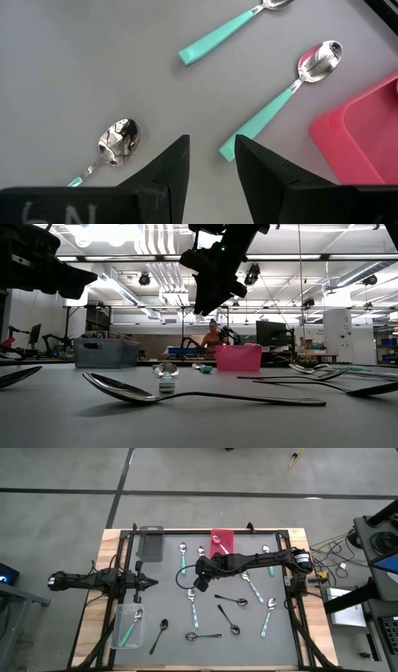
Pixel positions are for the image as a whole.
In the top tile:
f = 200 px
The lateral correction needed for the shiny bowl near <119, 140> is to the left.
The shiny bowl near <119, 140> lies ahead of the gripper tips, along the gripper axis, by 0.093 m.
